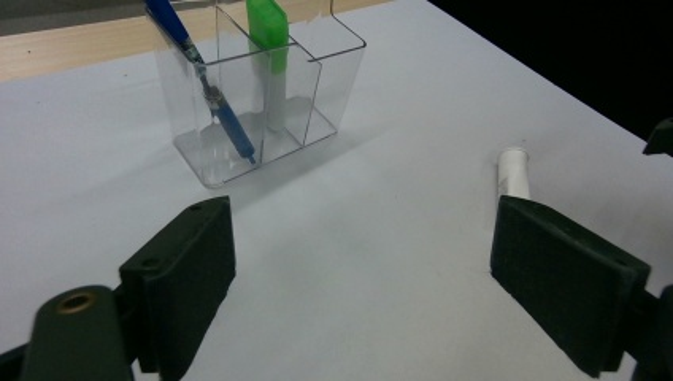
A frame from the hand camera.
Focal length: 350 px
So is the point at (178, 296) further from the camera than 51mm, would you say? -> Yes
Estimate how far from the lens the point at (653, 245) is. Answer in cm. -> 31.0cm
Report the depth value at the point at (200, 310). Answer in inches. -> 3.0in
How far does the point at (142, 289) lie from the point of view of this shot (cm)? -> 6.2cm
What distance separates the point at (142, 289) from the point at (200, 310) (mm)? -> 18mm
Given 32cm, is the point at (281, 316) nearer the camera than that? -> Yes
